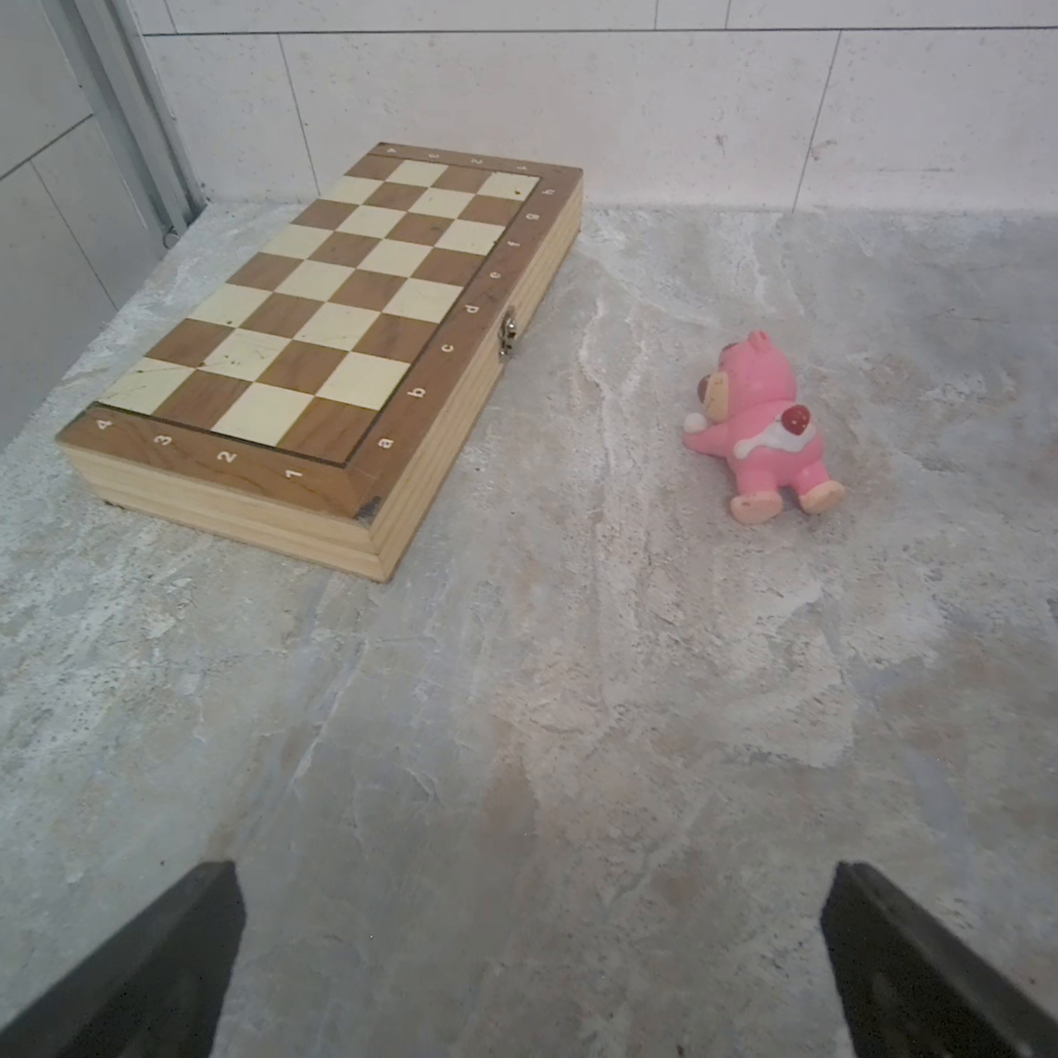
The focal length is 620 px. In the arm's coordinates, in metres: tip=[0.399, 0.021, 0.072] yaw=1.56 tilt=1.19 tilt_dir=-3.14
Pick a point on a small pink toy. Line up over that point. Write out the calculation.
Small pink toy: pixel (763, 429)
Spot straight below the gripper: (536, 975)
Gap right in the image ≈ 0.080 m
Gap up in the image ≈ 0.139 m
Image right, in the arm's axes = (cos(yaw), sin(yaw)) = (cos(1.56), sin(1.56)) = (0.011, 1.000)
Image up, in the arm's axes = (-sin(yaw), cos(yaw)) = (-1.000, 0.011)
Move = gap right × image right + gap up × image up = 0.080 × (0.011, 1.000) + 0.139 × (-1.000, 0.011) = (-0.138, 0.082) m
Goal = tip + move = (0.399, 0.021) + (-0.138, 0.082) = (0.261, 0.103) m
Length of the move = √((-0.138)² + 0.082²) = 0.161 m
Lined up already (within 0.02 m)? 0.161 ≥ 0.02, so no
